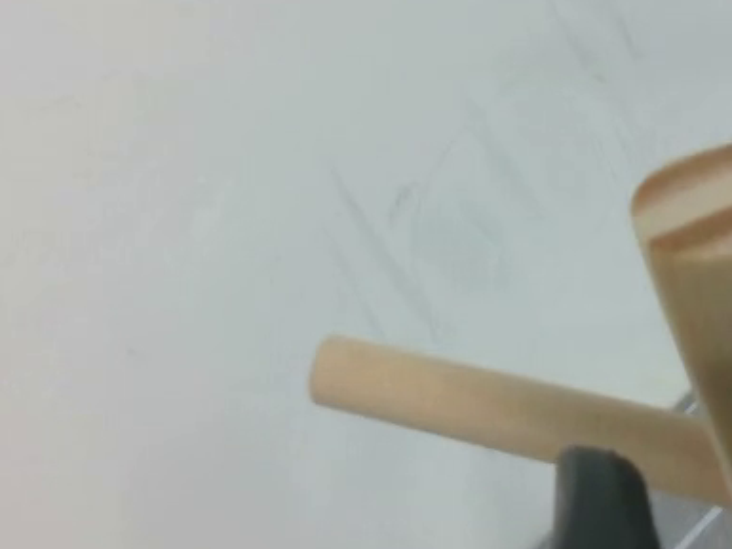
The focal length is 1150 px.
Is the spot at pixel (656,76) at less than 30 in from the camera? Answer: Yep
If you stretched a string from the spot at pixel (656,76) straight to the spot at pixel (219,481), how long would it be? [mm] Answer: Approx. 211 mm
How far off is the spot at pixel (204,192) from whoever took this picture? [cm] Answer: Approx. 35.2 cm
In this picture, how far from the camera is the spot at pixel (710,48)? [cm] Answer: Approx. 41.5 cm
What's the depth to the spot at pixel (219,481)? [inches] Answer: Approx. 15.8 in
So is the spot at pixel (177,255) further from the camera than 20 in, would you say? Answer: Nope
